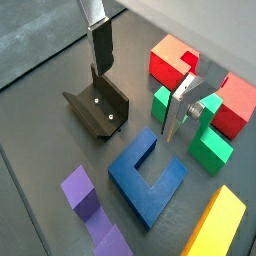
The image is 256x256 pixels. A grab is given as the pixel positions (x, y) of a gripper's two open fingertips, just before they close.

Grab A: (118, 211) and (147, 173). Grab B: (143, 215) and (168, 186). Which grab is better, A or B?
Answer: A

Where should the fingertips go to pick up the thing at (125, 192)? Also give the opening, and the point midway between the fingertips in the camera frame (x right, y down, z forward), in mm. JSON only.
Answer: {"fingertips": [[122, 207], [145, 177]], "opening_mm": 58, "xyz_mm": [16, 86, 278]}

